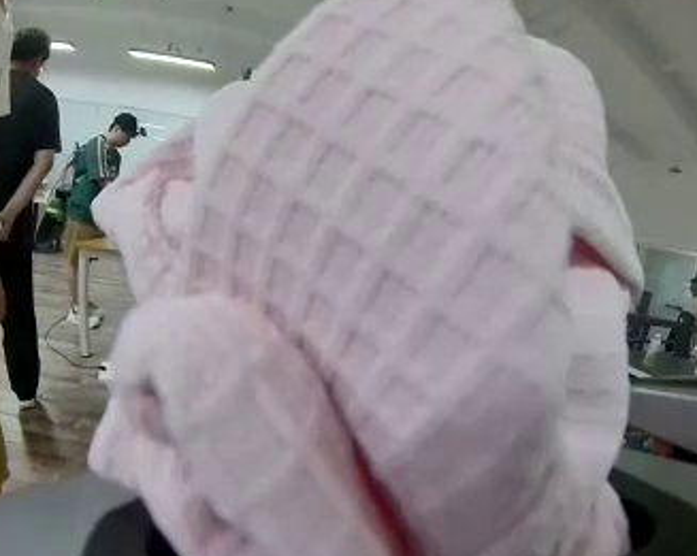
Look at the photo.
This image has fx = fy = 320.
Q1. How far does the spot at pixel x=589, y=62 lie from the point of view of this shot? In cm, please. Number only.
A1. 256

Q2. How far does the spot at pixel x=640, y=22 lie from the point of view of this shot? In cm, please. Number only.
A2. 168

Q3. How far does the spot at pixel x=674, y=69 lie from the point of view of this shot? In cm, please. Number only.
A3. 193

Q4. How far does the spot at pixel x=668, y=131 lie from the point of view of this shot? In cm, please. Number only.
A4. 293

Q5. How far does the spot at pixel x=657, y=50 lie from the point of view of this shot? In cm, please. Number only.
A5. 185

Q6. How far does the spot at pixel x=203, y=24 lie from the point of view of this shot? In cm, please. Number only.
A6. 358

